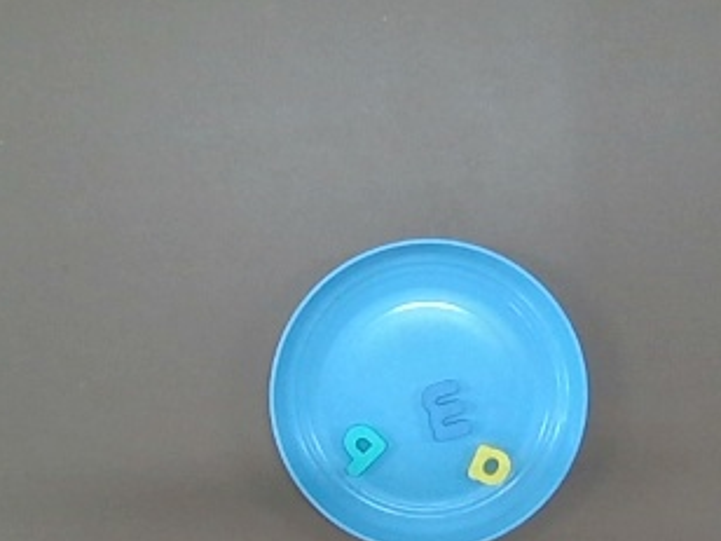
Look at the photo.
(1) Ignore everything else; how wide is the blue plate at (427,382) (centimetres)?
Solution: 19.5 centimetres
